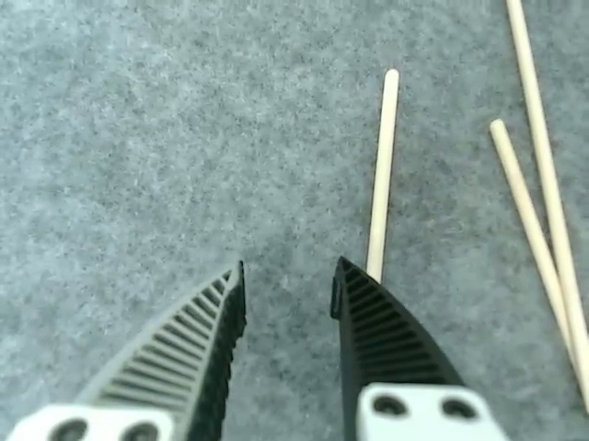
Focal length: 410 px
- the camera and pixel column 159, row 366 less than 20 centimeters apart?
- yes
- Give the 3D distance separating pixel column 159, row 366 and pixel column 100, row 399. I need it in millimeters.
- 12 millimeters
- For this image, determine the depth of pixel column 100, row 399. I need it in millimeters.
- Looks like 75 millimeters.
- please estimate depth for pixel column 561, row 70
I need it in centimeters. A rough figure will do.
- Roughly 19 centimeters.
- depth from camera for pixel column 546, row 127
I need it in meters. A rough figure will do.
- About 0.19 meters.
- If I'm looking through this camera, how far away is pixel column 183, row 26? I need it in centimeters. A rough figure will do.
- Around 17 centimeters.
